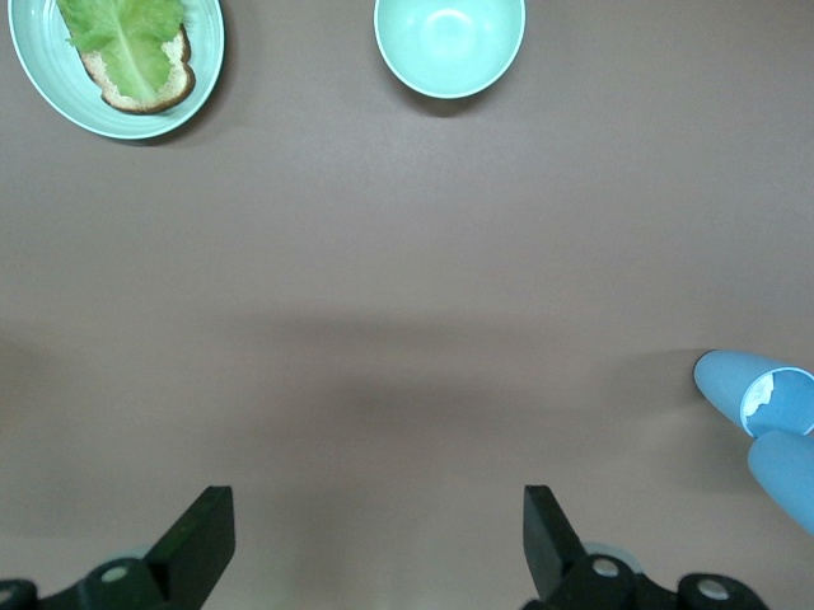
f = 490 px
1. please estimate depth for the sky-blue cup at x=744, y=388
46.6 centimetres.
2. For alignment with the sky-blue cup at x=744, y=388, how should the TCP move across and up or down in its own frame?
32.8 centimetres right, then 3.8 centimetres down.
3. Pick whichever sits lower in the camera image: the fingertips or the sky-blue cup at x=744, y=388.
The fingertips.
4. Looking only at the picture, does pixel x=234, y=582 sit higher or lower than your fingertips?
Lower.
